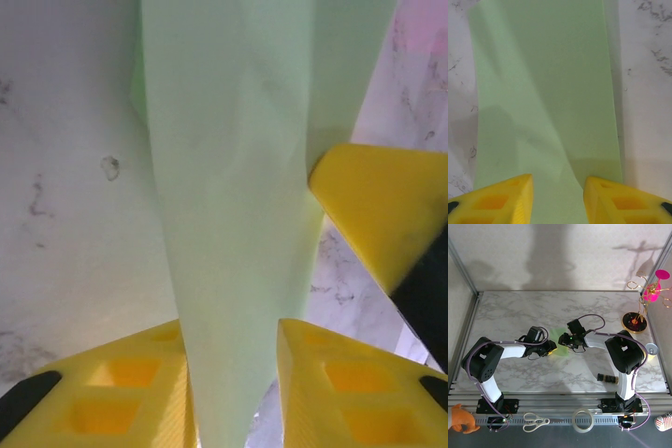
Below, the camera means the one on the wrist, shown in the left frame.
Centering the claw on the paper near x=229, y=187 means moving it 0 centimetres to the left and 3 centimetres up.
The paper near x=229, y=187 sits 10 centimetres from the camera.
